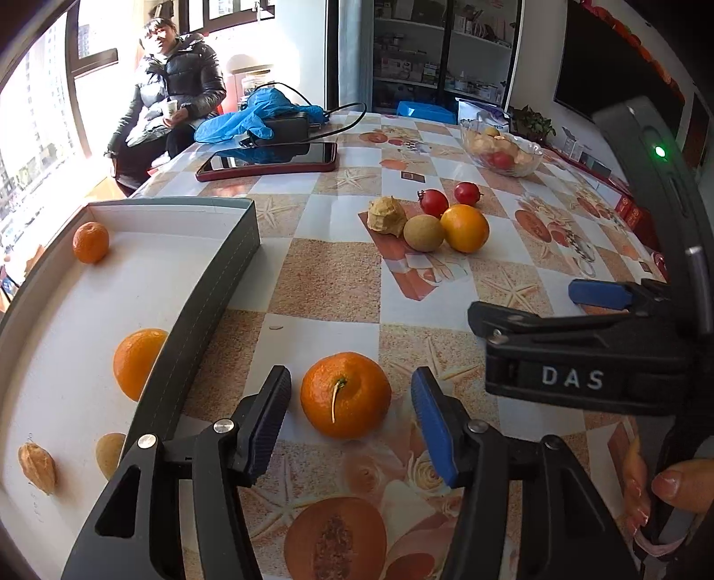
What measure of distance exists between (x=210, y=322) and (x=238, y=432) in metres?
0.077

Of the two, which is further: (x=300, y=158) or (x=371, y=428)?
(x=300, y=158)

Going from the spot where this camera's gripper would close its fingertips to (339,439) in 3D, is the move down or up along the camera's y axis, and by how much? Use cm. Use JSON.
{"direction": "down", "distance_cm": 1.8}

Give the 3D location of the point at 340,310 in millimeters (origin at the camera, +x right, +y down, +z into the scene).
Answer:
(-5, 3, 150)

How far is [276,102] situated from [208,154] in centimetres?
11.8

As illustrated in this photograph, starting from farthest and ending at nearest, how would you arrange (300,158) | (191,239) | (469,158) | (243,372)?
(469,158), (300,158), (191,239), (243,372)

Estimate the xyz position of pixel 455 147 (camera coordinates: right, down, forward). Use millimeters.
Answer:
(158, -237, 342)

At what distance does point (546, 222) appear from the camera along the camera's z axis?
228 millimetres

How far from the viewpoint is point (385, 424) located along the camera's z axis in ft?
0.367

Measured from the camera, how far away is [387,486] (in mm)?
95

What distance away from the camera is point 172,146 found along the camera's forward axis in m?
0.799

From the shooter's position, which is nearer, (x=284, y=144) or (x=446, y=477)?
(x=446, y=477)

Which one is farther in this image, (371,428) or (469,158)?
(469,158)

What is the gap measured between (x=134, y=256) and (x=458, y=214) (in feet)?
0.812

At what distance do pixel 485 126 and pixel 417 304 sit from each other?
1.123ft

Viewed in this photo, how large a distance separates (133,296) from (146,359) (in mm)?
83

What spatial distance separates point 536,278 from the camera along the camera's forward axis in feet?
0.569

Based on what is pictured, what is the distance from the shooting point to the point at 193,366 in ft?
0.388

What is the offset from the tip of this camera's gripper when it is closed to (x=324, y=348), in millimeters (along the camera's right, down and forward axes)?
(-13, -13, 5)

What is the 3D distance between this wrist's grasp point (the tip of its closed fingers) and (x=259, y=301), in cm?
6.7

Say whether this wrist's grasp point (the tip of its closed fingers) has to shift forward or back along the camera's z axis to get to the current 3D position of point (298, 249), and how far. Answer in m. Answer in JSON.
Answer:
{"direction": "forward", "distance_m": 0.049}

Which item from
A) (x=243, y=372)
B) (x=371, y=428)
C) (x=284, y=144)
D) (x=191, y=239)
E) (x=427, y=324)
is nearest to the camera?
(x=371, y=428)

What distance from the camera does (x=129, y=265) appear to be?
161 millimetres

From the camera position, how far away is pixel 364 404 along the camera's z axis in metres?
0.096

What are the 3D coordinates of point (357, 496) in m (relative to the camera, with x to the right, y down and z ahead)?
(0.003, 0.078, 0.092)

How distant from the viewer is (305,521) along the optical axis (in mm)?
84
